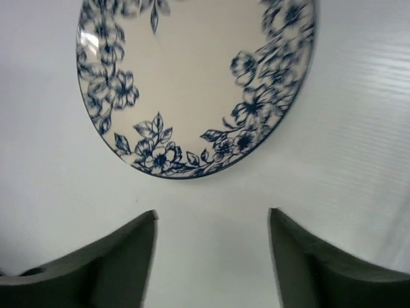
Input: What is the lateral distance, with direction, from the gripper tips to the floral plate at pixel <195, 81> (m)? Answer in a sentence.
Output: It's 0.016 m left.
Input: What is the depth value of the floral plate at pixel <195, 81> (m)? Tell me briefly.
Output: Estimated at 0.232 m.
